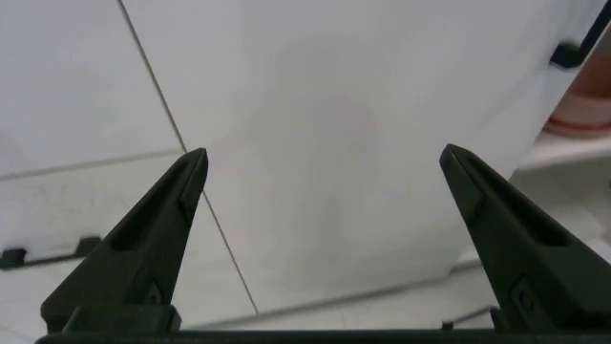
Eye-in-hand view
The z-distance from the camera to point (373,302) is 70 centimeters.
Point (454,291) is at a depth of 70 centimeters.
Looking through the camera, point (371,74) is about 22 centimeters away.
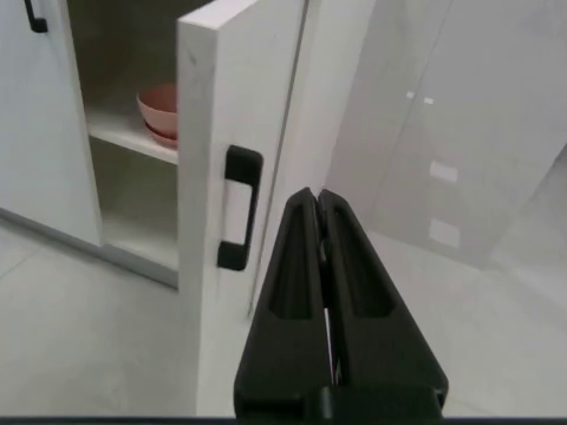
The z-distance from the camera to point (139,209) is 98 centimeters.
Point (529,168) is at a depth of 100 centimeters.
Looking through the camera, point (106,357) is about 81 centimeters away.
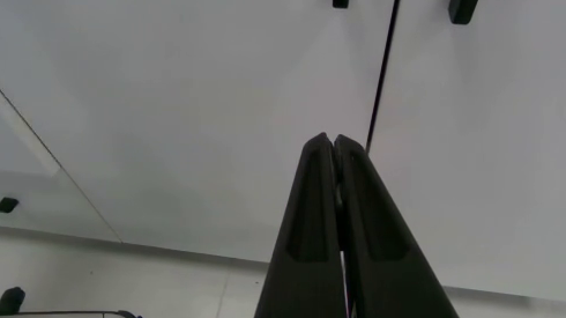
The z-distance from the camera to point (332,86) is 29 centimeters.
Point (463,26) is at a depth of 23 centimeters.
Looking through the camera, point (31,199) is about 59 centimeters away.
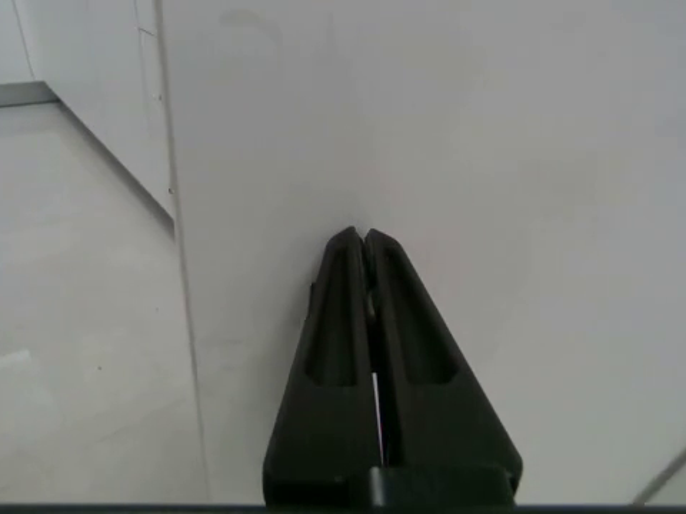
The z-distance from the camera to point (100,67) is 122 centimeters.
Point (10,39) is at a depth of 165 centimeters.
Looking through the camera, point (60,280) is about 101 centimeters away.
